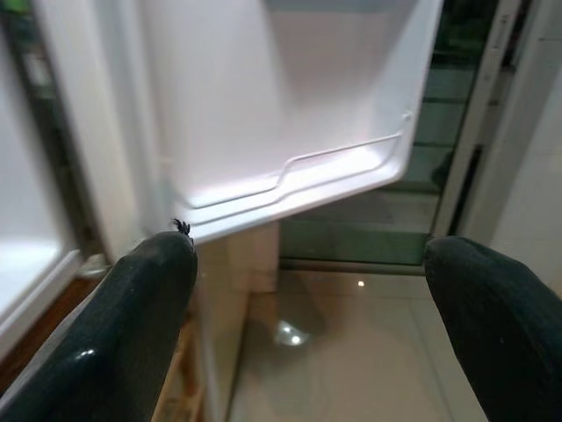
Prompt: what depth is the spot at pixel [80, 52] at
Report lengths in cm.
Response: 32.3

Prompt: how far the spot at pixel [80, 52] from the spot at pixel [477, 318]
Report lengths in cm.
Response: 37.6

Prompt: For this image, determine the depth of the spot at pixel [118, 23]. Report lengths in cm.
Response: 30.7

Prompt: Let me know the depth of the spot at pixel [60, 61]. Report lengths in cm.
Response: 33.3

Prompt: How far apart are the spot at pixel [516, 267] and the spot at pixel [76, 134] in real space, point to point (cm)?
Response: 40.8

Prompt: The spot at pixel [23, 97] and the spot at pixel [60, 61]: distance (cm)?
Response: 6.6

